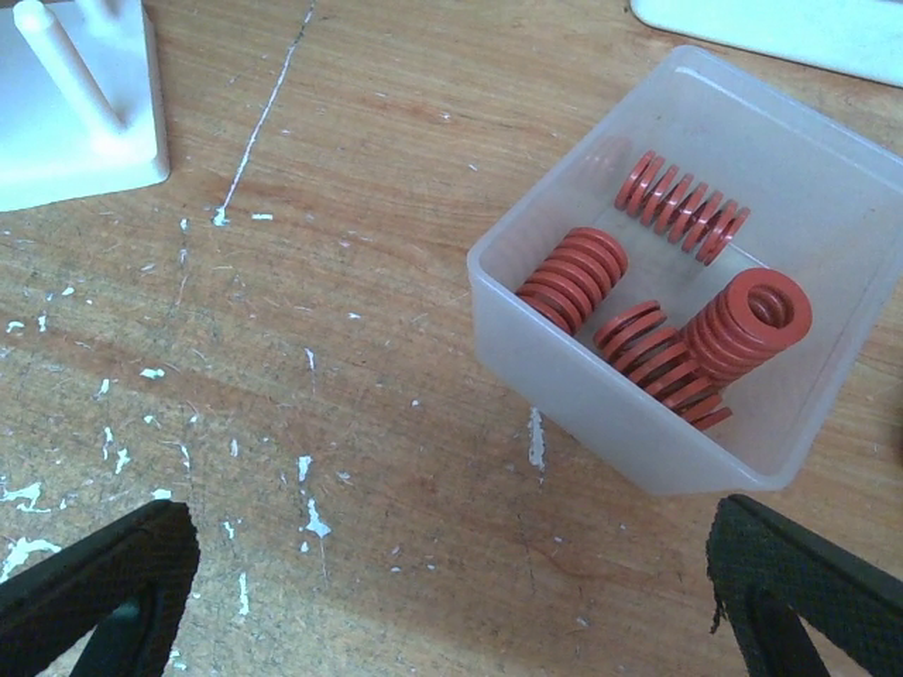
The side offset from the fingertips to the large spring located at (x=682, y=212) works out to 9.9 centimetres right.
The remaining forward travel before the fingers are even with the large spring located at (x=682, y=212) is 16.9 centimetres.
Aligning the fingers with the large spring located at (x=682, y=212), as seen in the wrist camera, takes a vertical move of 1.3 centimetres up.
